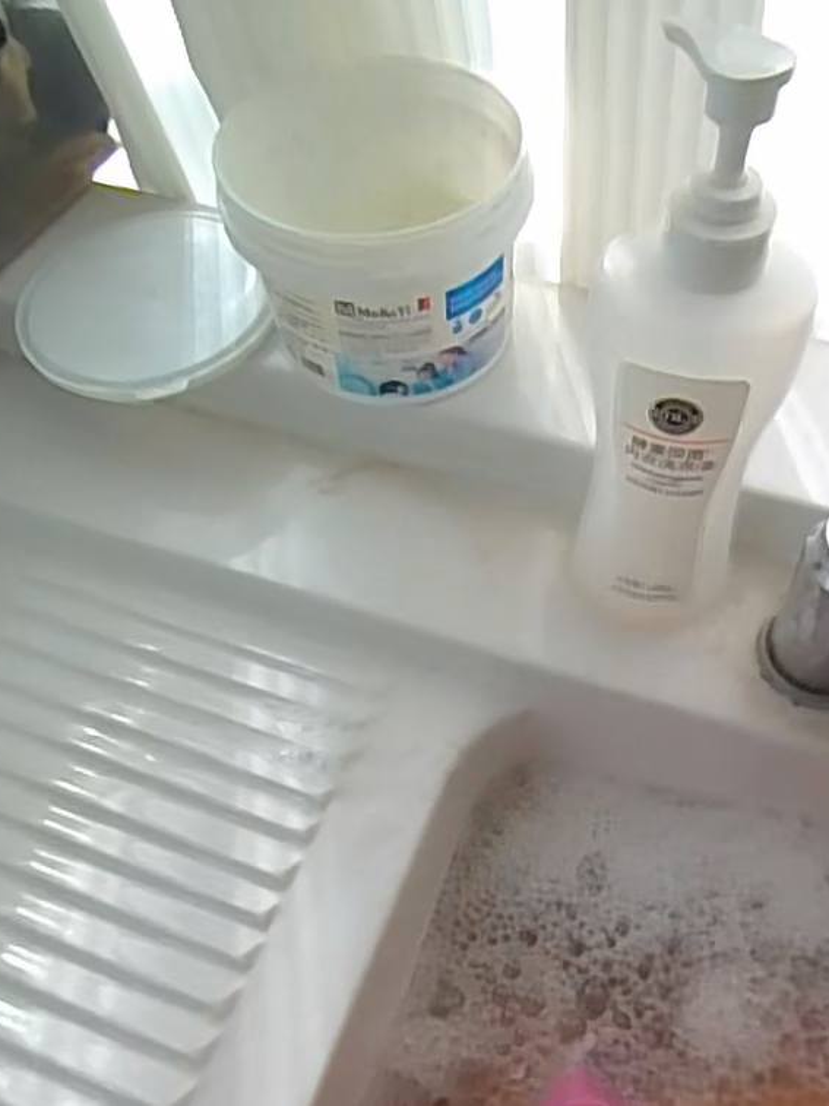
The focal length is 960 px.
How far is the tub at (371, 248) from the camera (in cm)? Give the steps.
Endpoints: (374, 59), (371, 401)
Physical size ≈ 14.7 cm
Size in pixels = √((374 − 371)² + (401 − 59)²) = 342 px
Distance = focal length × physical size / size in pixels = 960 × 14.7 / 342 = 41.3 cm
